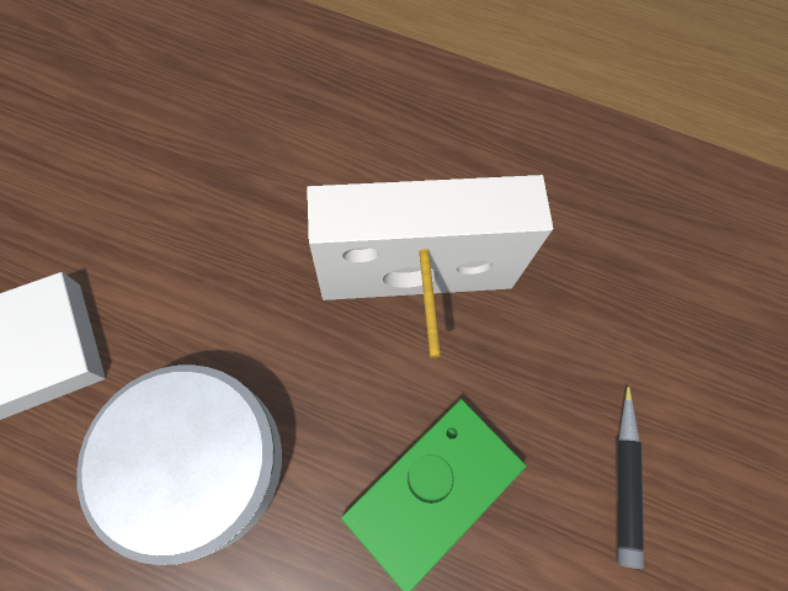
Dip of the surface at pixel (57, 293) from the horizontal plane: 0°
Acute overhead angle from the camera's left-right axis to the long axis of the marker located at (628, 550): 83°
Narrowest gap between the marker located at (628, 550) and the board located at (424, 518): 5cm
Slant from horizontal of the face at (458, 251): 90°
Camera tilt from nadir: 20°
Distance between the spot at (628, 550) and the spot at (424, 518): 10cm
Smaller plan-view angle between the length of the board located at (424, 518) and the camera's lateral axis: 43°
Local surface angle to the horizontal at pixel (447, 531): 0°
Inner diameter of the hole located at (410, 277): 3cm
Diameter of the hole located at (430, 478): 2cm
